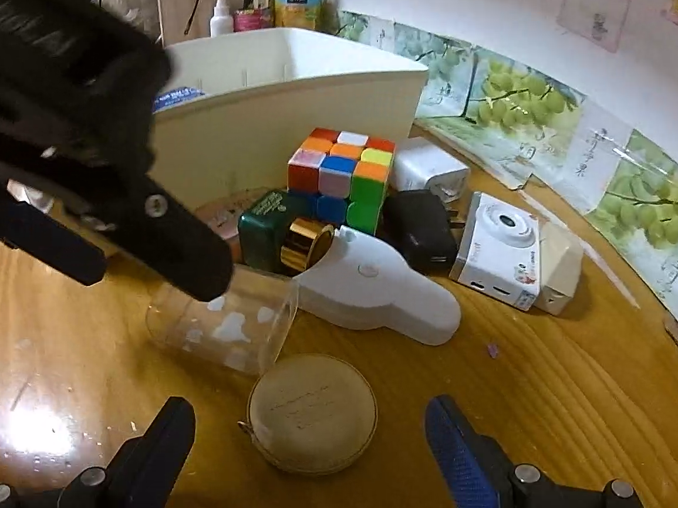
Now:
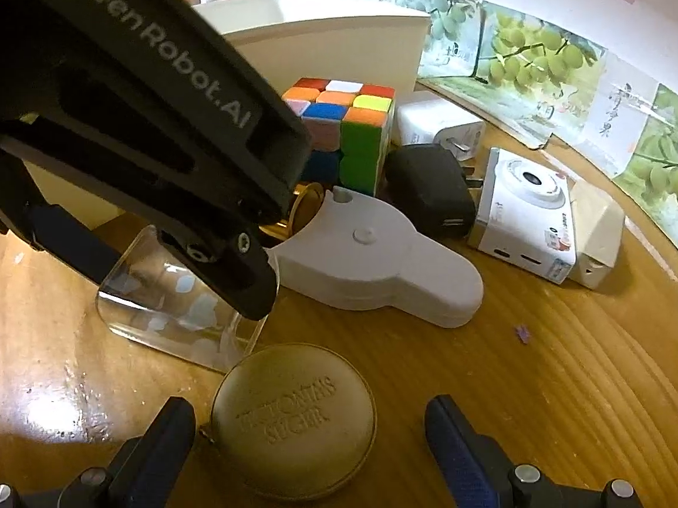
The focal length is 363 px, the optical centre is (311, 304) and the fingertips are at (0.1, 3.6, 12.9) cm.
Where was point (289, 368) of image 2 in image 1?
[308, 373]
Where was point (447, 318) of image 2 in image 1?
[431, 337]
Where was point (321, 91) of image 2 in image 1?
[333, 143]
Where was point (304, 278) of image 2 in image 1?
[318, 303]
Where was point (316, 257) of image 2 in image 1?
[328, 287]
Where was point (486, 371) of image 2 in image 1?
[462, 379]
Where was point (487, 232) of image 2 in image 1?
[465, 268]
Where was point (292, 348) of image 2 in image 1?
[309, 358]
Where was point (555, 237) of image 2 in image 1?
[523, 272]
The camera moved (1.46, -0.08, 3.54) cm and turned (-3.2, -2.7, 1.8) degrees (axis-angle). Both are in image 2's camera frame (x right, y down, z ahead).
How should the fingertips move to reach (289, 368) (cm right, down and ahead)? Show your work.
Match in image 1: (308, 373)
Lens distortion: small
Without the rotation = (308, 373) rotated by (3.2, 2.7, -1.8) degrees = (327, 352)
Disparity in x = 327 − 289 = 38 px
Pixels from centre = 327 − 311 = 16 px
Depth = (focal length × move right − pixels from centre × move ahead) / disparity = (363 × 1.46 − 16 × 3.54) / 38 = (529.98 − 56.64) / 38 = 473.34 / 38 = 12.5 cm
Right of the camera = (x − centre x) × depth / focal length = (289 − 311) × 12.5 / 363 = -0.8 cm
Down from the camera = (y − centre y) × depth / focal length = (368 − 304) × 12.5 / 363 = 2.2 cm
Offset = (right, down, depth) − fingertips = (-0.8, 2.2, 12.5) − (0.1, 3.6, 12.9) = (-0.9, -1.4, -0.4) cm
Would the fingertips close on that exact spot? maybe
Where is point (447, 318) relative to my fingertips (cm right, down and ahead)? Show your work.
Match in image 1: (431, 337)
Lens distortion: small
Without the rotation = (431, 337) rotated by (3.2, 2.7, -1.8) degrees = (451, 313)
Disparity in y = 313 − 318 = -5 px, too small to triangulate
Estimated depth ≈ 13.7 cm
Right of the camera ≈ 5.4 cm
Down from the camera ≈ 0.5 cm
Offset = (right, down, depth) − fingertips = (5.4, 0.5, 13.7) − (0.1, 3.6, 12.9) = (5.3, -3.1, 0.8) cm
Would the fingertips close on that exact spot? no
